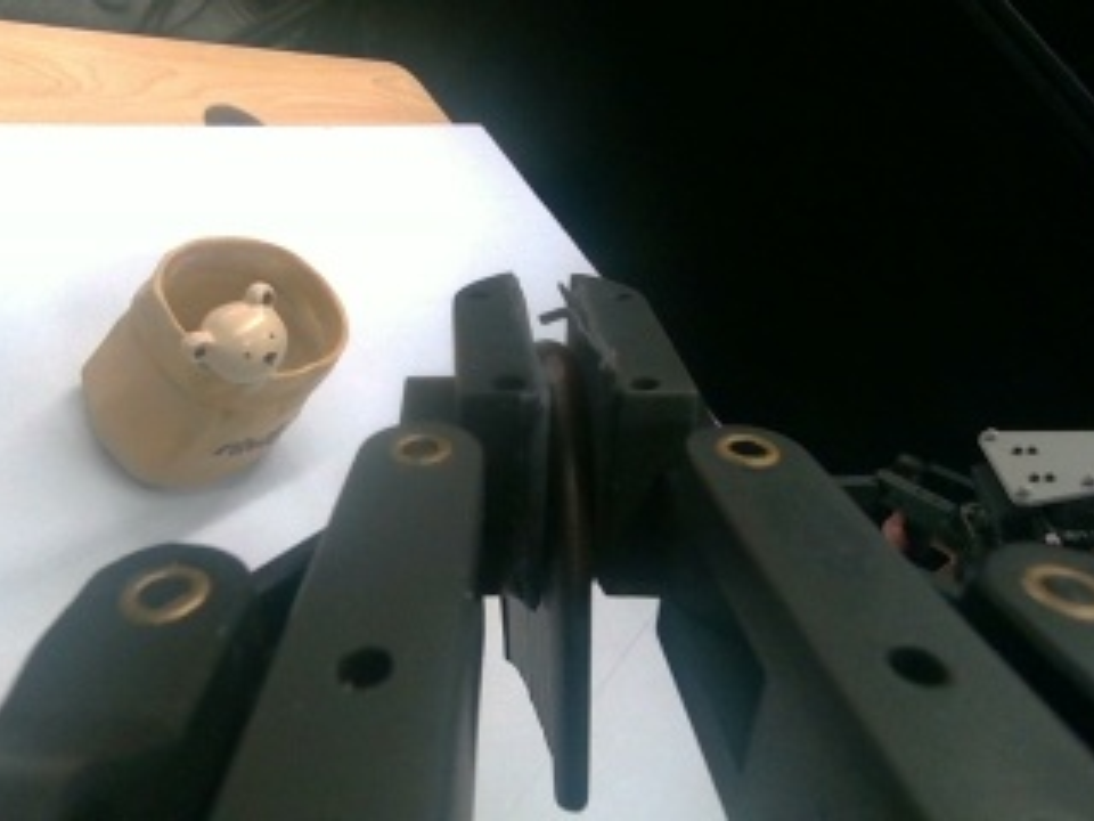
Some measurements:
A point one quarter of the way from the cup toward the comb lies on which side of the cup, right or left? -> right
If the comb were moved to exactly where the cup is, would it look bigger in the photo? -> no
If the cup and the comb swapped places, would the cup end up closer to the camera than it is now? -> yes
Which border of the image, left or right, is nearer to the cup? -> left
